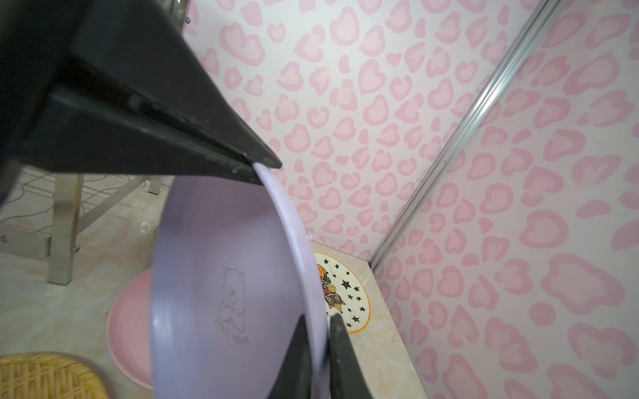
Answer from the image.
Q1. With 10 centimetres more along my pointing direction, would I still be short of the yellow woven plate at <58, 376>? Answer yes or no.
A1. No

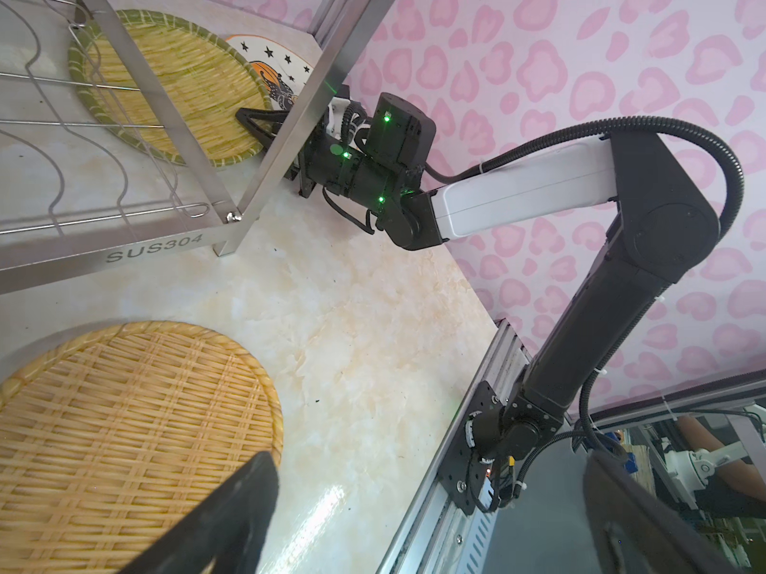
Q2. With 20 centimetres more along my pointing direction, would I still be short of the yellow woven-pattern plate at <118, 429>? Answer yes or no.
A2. No

